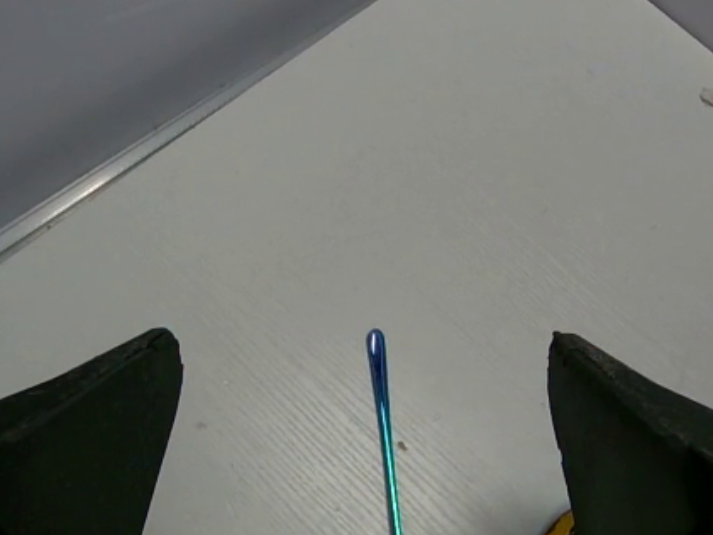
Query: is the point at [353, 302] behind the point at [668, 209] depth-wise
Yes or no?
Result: no
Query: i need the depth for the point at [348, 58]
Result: roughly 52.5 centimetres
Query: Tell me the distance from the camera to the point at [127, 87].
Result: roughly 46.0 centimetres
